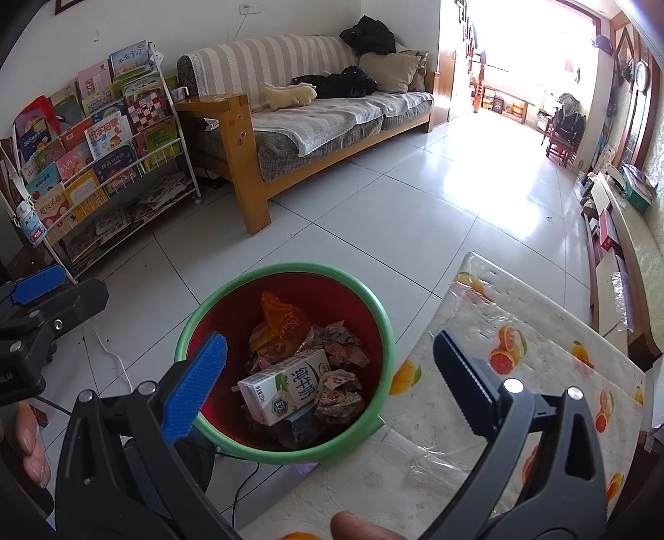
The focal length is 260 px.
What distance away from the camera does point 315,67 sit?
138.8 centimetres

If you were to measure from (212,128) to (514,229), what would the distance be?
65.40 inches

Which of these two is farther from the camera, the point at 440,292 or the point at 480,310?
the point at 440,292

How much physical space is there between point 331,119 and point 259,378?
1129mm

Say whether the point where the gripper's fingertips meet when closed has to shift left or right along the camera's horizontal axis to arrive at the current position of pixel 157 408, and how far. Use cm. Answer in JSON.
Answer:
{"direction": "left", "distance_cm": 5.9}

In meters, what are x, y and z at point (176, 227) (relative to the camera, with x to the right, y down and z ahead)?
(-0.799, -0.171, 1.153)

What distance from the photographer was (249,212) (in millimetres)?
1009

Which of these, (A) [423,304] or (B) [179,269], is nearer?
(A) [423,304]

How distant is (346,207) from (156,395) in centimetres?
119.0

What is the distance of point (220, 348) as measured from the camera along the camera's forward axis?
0.103m

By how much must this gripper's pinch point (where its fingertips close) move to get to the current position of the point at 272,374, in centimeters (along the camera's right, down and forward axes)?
(-6.4, 8.7, 12.3)

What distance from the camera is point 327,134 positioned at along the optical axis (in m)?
1.044

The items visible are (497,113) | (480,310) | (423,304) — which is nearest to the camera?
(480,310)

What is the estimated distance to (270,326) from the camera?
349 millimetres

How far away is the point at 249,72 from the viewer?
1100 mm

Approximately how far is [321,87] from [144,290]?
4.899 feet

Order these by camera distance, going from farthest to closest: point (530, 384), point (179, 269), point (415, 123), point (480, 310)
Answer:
1. point (415, 123)
2. point (179, 269)
3. point (480, 310)
4. point (530, 384)

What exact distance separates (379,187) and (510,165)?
135.6 centimetres

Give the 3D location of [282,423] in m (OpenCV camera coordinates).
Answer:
(-0.054, 0.183, 0.242)

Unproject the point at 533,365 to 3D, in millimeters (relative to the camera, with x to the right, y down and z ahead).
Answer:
(273, 142, 241)

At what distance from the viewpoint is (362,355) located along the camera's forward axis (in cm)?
29.6

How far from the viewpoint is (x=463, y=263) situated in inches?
14.66

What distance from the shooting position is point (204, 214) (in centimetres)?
121.2

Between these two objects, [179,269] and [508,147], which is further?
[508,147]

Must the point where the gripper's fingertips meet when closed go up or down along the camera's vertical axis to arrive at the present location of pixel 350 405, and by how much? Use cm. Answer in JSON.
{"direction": "down", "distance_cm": 11.0}

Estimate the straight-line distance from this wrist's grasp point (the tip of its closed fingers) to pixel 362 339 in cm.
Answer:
19.2

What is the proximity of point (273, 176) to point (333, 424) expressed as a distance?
92.9 centimetres
